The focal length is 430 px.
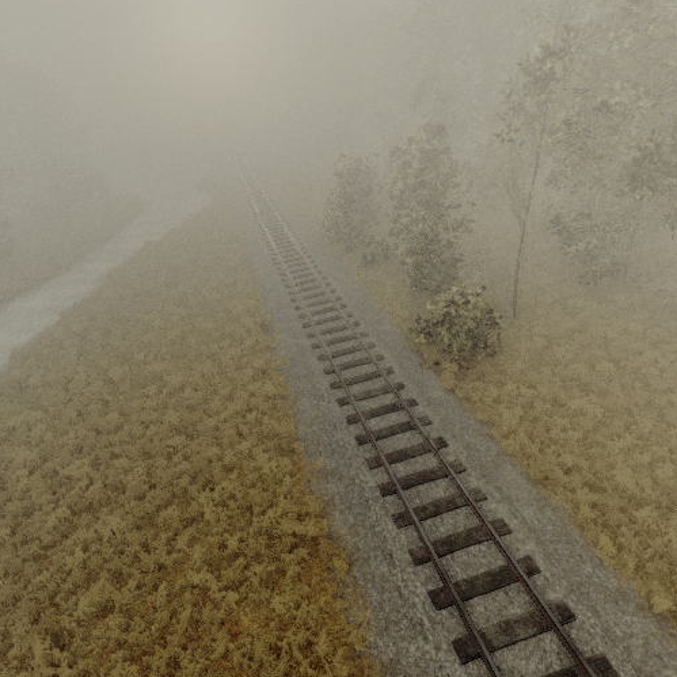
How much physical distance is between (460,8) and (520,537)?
3230 centimetres

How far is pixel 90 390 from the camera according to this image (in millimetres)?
18256

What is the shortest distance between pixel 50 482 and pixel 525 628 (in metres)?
14.4

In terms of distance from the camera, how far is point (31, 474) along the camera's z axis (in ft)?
49.8

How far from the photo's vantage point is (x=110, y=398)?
1797 centimetres

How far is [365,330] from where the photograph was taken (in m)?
19.6

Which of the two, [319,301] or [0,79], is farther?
[0,79]

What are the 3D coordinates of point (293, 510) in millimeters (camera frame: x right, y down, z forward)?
(-1290, 4758, 12452)

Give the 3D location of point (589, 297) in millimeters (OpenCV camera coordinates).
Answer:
(11367, -1947, 20453)

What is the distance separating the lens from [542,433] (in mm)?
14003

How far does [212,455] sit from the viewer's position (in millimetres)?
14866

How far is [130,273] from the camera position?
31.3m

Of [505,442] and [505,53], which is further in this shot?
[505,53]

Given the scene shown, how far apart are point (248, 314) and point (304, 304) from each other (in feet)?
12.0

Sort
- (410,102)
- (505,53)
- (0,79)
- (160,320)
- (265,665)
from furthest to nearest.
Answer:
(0,79), (410,102), (505,53), (160,320), (265,665)

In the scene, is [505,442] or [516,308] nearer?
[505,442]

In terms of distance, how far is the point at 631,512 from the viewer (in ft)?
39.2

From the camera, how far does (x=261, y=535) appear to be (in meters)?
12.3

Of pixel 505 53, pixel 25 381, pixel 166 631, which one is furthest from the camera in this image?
pixel 505 53

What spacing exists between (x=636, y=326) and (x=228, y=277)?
22.2 meters
